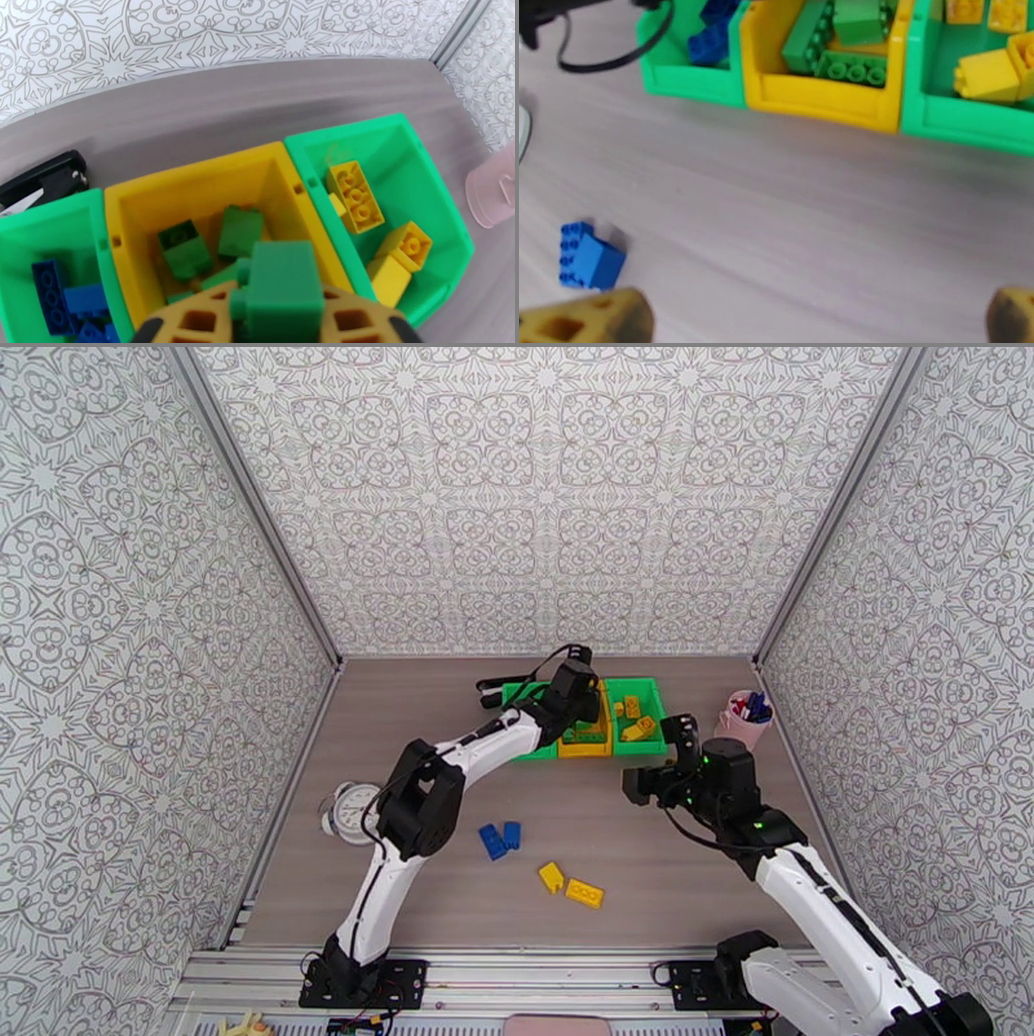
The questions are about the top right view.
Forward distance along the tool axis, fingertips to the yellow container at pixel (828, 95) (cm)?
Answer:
20.1 cm from the fingertips.
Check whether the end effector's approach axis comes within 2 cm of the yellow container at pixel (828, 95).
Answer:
no
